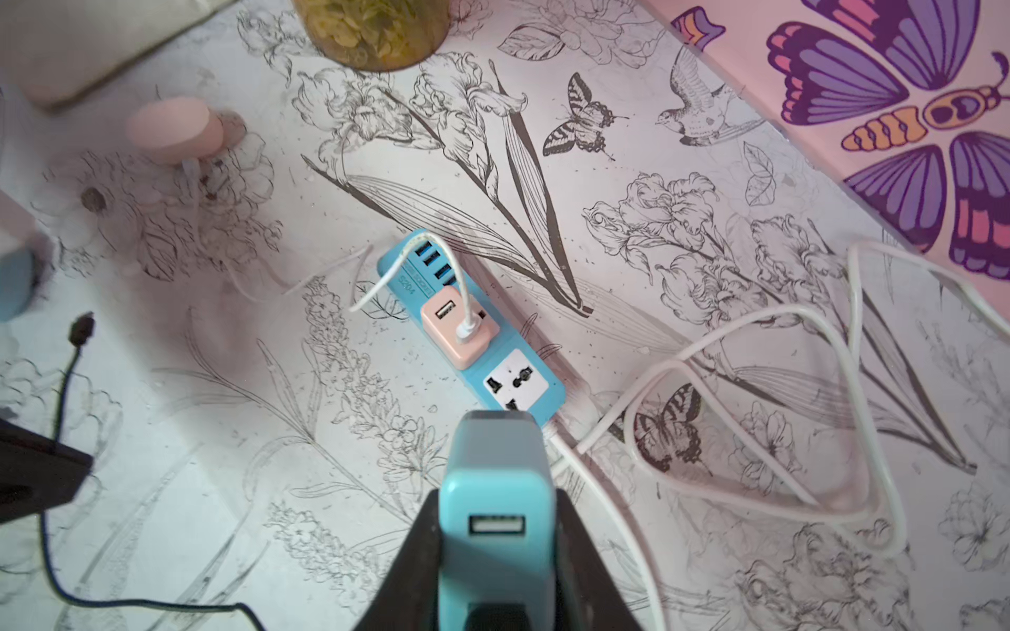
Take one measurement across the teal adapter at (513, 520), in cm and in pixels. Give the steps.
Real size ≈ 2.5 cm
Edges: (438, 520), (555, 521)
Apparent size = √((555 − 438)² + (521 − 520)²) = 117 px
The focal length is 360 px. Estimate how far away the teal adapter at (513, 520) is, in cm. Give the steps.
Depth = focal length × real size ÷ apparent size = 360 × 2.5 ÷ 117 = 7.7 cm
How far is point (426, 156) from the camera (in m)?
0.315
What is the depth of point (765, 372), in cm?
29.6
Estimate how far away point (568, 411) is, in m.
0.273
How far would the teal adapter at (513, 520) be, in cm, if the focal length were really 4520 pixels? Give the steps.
Depth = focal length × real size ÷ apparent size = 4520 × 2.5 ÷ 117 = 96.6 cm
